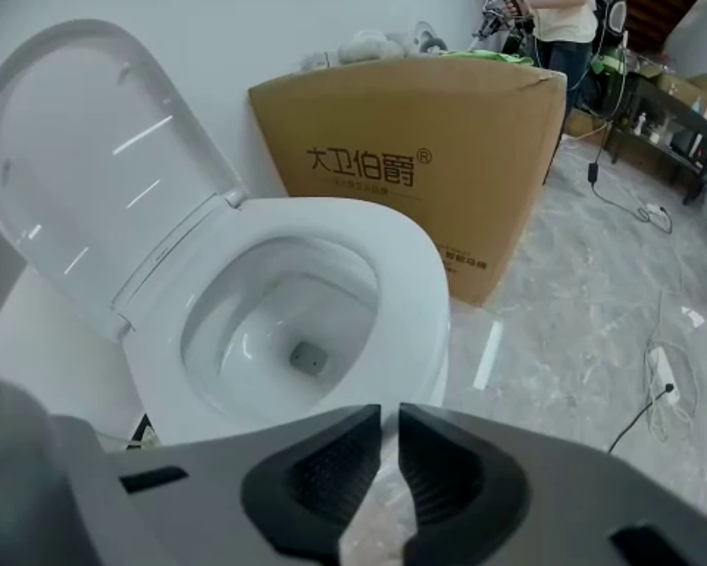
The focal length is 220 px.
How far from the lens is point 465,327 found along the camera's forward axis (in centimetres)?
64.6

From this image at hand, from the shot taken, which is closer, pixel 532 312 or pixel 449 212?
pixel 449 212

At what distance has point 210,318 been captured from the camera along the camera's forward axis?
1.251 ft

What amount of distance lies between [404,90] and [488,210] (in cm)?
29.2

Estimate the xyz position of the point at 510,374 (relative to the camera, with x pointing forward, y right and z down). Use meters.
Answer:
(0.522, 0.460, 0.271)

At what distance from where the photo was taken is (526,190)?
322mm

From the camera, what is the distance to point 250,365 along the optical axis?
43.0cm

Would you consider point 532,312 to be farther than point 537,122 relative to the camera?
Yes

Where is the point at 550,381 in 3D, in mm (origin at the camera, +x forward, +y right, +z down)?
(468, 583, 296)

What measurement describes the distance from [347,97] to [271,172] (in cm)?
43.7

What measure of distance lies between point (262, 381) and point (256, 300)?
16.8 centimetres

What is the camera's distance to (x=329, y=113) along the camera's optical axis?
0.46 meters

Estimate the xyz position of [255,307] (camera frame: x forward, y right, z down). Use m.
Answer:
(0.459, -0.210, 0.051)

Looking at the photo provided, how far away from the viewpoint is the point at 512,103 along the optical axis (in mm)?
239

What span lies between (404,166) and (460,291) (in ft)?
1.35

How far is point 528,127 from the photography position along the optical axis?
24.7 centimetres

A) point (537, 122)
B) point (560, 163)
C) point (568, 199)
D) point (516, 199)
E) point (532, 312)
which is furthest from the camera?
point (560, 163)

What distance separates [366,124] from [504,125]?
0.28m

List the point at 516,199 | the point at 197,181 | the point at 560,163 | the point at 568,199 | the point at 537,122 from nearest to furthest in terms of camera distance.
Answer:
the point at 537,122 → the point at 516,199 → the point at 197,181 → the point at 568,199 → the point at 560,163

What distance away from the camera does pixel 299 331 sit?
0.52 metres

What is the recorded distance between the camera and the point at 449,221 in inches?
19.15

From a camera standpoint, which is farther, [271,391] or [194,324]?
[271,391]

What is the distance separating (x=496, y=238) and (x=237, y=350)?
2.013 feet
